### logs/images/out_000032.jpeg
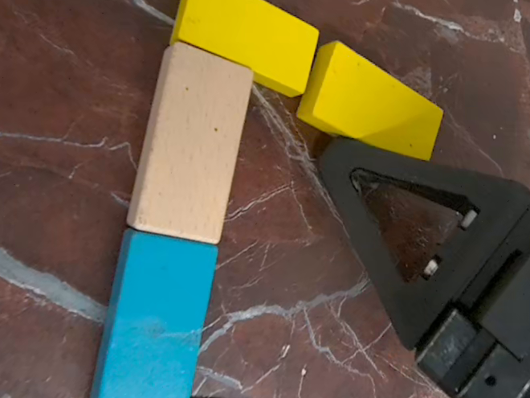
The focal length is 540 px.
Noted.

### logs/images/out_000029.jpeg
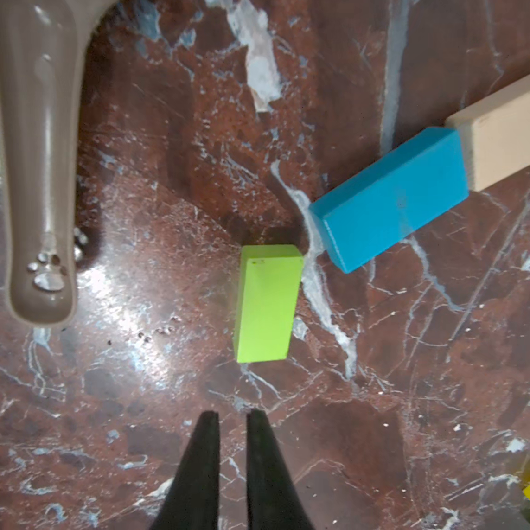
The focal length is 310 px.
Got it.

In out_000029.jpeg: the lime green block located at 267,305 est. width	1.0 in.
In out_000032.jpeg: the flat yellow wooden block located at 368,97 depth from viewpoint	8.6 in.
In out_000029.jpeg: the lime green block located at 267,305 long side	2.1 in.
